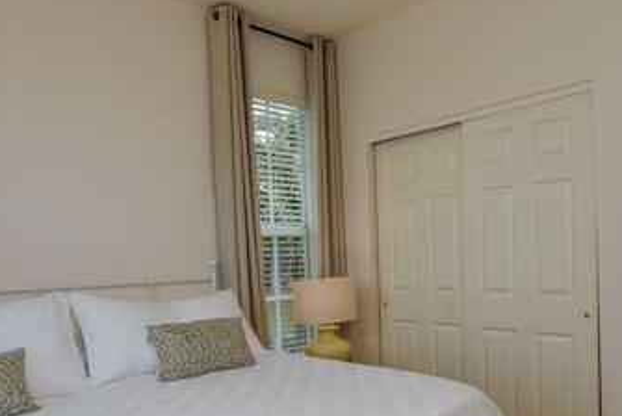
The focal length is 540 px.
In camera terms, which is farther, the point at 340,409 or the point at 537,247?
the point at 537,247

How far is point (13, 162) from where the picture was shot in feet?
8.58

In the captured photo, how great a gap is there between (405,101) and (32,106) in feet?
6.70

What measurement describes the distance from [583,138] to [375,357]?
1883mm

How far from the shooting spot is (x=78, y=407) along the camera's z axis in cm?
184

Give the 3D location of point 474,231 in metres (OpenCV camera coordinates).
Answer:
(0.93, 0.14, 2.97)

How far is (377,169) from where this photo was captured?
3643 mm

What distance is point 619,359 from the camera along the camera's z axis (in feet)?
7.71

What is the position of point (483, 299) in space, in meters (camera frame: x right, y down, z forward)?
(0.98, 0.52, 2.92)

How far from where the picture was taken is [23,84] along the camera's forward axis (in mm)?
2689

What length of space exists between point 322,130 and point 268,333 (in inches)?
55.1

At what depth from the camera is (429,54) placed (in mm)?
3294

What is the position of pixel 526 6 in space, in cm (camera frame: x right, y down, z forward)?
(112, -103, 283)

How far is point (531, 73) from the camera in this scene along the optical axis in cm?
277

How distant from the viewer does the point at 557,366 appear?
258cm

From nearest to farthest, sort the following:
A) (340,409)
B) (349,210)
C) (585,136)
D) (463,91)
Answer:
(340,409), (585,136), (463,91), (349,210)

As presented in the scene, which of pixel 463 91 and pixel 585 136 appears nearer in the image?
pixel 585 136

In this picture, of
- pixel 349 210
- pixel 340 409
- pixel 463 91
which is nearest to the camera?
pixel 340 409

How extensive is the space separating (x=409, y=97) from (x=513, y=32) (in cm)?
73

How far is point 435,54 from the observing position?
3261 mm

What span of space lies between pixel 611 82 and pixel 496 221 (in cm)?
86

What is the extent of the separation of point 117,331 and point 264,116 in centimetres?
179

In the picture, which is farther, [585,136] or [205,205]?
[205,205]
